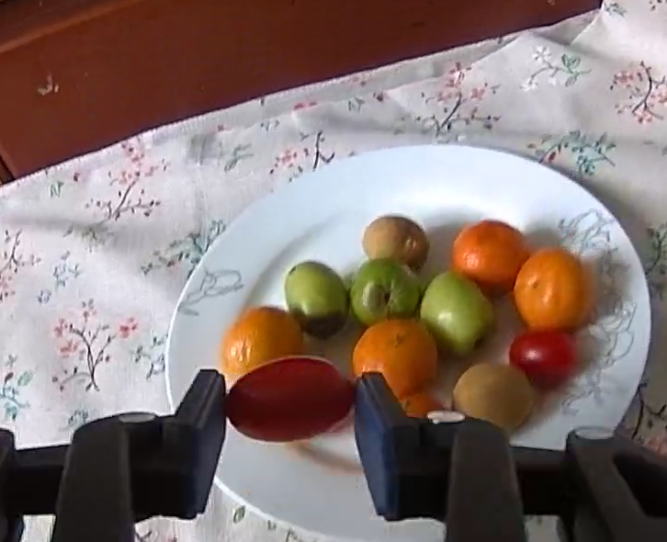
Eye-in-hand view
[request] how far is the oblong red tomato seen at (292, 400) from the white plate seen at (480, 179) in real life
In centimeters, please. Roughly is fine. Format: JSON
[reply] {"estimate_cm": 21}
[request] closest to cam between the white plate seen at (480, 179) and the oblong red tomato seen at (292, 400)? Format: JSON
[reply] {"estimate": "oblong red tomato"}
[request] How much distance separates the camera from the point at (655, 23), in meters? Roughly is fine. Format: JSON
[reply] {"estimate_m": 0.35}
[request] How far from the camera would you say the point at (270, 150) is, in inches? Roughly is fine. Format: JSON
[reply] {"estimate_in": 15}
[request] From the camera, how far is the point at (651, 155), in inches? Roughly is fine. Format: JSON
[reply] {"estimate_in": 12}
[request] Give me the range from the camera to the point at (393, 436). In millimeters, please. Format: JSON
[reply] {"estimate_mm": 103}
